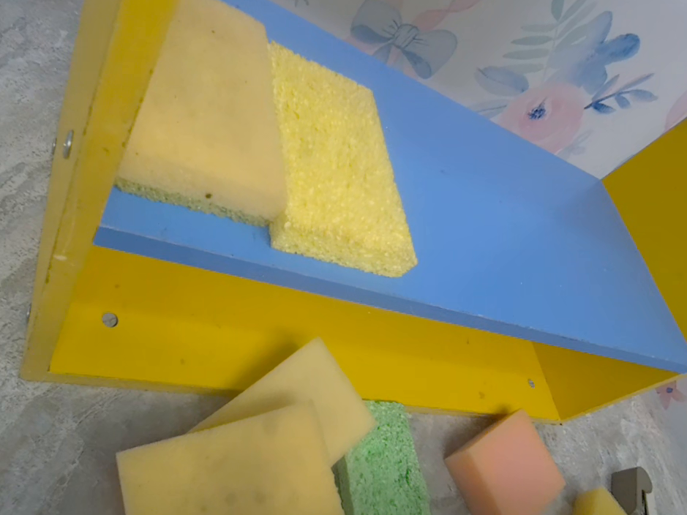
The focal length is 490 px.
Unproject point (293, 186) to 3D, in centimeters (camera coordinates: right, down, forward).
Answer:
(-2.4, -2.8, 22.1)

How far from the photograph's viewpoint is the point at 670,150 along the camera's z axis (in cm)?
50.3

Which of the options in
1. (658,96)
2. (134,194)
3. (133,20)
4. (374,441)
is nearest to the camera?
(133,20)

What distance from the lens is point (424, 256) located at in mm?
284

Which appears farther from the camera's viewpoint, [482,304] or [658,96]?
[658,96]

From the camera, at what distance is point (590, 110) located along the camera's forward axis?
79.0 cm

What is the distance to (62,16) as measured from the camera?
1.370 ft

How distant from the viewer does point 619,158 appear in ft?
2.887

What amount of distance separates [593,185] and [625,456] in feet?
0.993

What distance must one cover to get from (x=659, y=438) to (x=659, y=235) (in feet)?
1.025

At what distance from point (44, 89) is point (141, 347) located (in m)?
0.212

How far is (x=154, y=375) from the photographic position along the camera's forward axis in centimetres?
28.9

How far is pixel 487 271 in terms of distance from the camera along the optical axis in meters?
0.318

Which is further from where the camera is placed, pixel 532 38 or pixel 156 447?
pixel 532 38

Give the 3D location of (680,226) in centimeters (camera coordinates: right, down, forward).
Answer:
(30.2, -2.3, 48.3)

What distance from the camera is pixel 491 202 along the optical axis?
370 millimetres

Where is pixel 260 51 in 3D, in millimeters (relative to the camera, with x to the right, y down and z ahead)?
(-44, -96, 255)

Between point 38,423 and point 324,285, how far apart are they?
0.568ft

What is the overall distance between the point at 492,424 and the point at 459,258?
23.8cm

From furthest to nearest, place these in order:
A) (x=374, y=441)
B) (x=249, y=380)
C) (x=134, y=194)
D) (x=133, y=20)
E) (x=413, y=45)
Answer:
(x=413, y=45) → (x=374, y=441) → (x=249, y=380) → (x=134, y=194) → (x=133, y=20)

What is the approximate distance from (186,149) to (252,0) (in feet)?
0.561

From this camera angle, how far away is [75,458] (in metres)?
0.249

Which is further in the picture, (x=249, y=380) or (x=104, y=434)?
(x=249, y=380)
